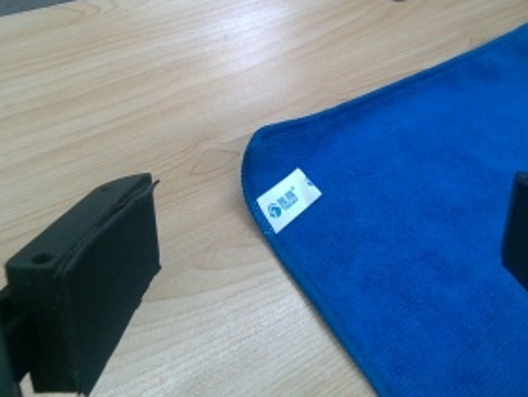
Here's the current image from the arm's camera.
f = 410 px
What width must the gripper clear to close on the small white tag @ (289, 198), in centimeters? Probably around 2.0 cm.
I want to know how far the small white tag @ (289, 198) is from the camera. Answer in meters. Looks like 0.230 m.
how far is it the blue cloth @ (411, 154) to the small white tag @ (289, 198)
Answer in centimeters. I get 8.8 cm.
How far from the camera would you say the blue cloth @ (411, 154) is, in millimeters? Maybe 262 mm.
